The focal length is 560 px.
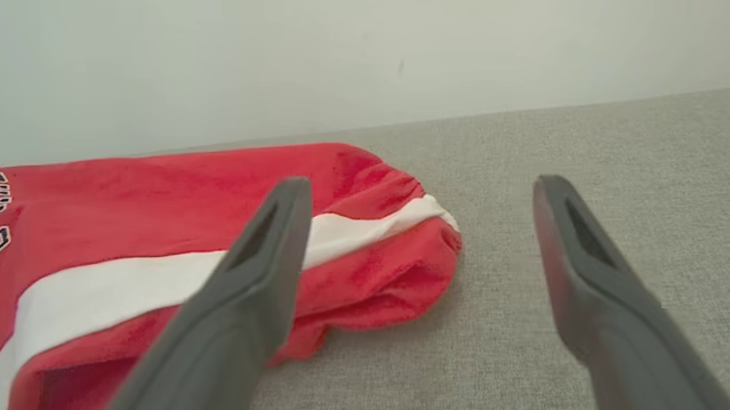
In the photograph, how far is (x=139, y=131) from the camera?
69.8cm

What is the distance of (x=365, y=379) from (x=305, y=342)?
0.098 feet

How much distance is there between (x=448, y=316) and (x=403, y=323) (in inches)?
0.80

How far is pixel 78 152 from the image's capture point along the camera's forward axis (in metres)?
0.727

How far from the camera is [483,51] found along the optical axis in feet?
1.848

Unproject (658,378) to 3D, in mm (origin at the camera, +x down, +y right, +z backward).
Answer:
(22, 36, -68)

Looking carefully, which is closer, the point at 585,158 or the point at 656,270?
the point at 656,270

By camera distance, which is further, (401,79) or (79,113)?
(79,113)

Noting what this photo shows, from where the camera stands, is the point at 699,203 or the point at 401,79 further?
the point at 401,79

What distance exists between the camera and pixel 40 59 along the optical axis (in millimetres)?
668

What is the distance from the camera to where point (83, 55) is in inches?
25.74

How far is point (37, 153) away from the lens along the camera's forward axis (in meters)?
0.742

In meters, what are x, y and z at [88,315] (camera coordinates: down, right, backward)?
(0.037, -0.093, -0.207)

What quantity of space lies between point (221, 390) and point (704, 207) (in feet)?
0.924

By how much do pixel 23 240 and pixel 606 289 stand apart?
241 mm

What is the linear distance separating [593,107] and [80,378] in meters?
0.357

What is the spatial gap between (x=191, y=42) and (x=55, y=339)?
1.574ft

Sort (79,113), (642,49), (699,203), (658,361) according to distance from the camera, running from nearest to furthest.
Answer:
(658,361) → (699,203) → (642,49) → (79,113)

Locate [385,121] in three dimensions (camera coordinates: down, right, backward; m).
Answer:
(-0.094, 0.023, -0.629)

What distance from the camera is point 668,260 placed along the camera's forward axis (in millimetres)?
252

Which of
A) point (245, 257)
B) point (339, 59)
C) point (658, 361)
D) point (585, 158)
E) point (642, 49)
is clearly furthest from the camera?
point (339, 59)

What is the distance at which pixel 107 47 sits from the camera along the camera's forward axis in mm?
643

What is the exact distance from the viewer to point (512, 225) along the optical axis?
29.7cm
